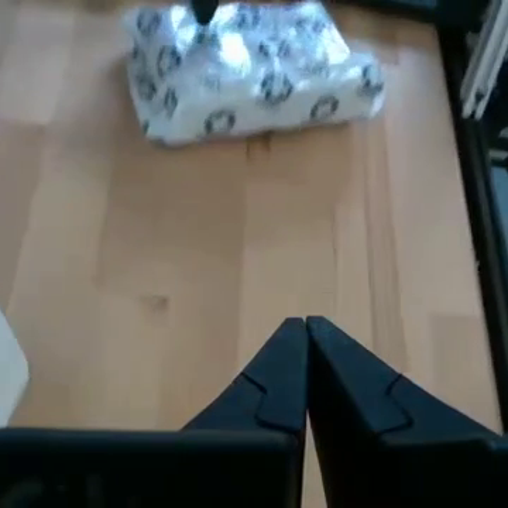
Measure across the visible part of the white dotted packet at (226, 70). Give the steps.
Actual size: about 18.4 cm
Endpoints: (128, 78), (376, 59)
Size in the image = sqrt((376 - 128)^2 + (78 - 59)^2) = 249 px
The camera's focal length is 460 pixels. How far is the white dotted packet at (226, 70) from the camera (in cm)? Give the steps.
Distance = focal length * actual size / size in the image = 460 * 18.4 / 249 = 34.0 cm
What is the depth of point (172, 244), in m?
0.303
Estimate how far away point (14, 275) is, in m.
0.273
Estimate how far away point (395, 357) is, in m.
0.307
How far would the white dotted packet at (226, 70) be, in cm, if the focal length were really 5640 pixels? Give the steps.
Distance = focal length * actual size / size in the image = 5640 * 18.4 / 249 = 416.8 cm
